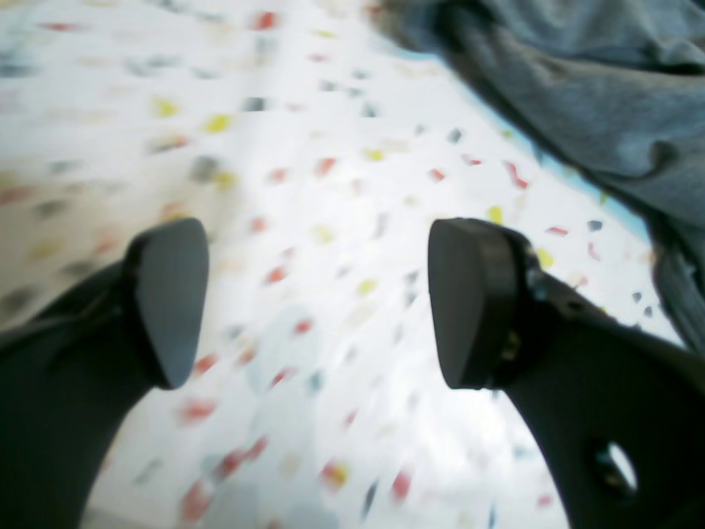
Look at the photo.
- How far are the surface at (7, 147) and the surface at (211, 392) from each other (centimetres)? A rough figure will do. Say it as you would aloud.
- thirteen centimetres
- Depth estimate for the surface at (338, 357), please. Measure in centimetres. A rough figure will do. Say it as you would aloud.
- eighteen centimetres
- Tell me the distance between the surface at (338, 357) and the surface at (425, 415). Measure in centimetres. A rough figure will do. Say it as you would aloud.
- five centimetres
